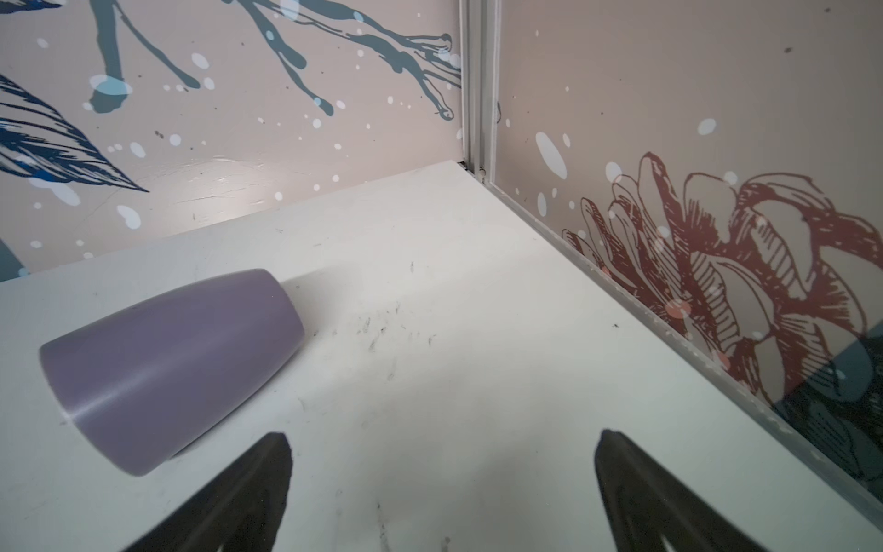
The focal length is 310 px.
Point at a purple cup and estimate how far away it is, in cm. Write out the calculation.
Position in the image: (171, 364)
Edges: (148, 299), (212, 427)
Size in the image = sqrt((212 - 148)**2 + (427 - 299)**2) = 143 px
Actual size ~ 8.1 cm
Depth = focal length * actual size / size in the image = 310 * 8.1 / 143 = 17.6 cm
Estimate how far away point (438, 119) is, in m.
0.449
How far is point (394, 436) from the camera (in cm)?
19.3
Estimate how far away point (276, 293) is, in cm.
21.8
